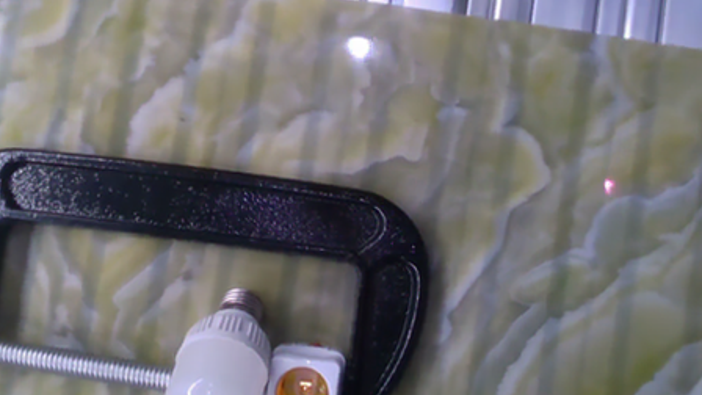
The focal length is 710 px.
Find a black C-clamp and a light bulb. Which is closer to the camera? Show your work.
Black C-clamp: pixel (24, 187), depth ~ 42.9 cm
Light bulb: pixel (221, 359), depth ~ 35.7 cm
Depths: 35.7 < 42.9
Closer: light bulb
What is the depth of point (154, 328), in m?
0.431
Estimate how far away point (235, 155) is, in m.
0.438
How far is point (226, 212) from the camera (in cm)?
42.1
